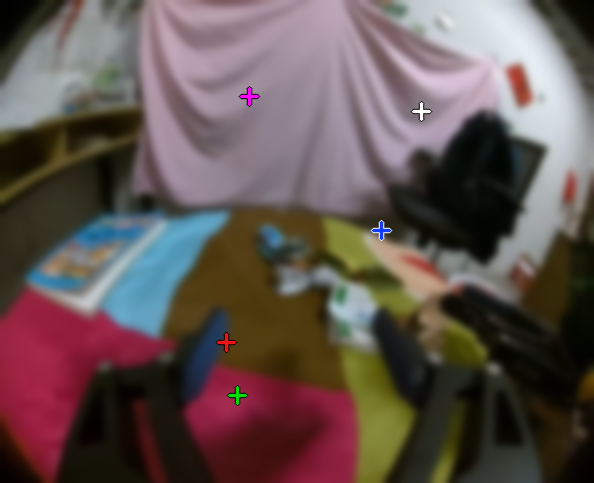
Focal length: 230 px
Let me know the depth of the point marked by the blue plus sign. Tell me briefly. About 1.206 meters from the camera.
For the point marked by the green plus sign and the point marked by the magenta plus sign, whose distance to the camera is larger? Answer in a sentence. I'd go with the point marked by the magenta plus sign.
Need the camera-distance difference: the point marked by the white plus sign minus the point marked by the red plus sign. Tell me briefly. Around 0.688 meters deeper.
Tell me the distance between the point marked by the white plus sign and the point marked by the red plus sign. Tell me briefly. Best guess: 1.216 meters.
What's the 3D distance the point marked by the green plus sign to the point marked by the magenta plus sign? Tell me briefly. Around 0.995 meters.
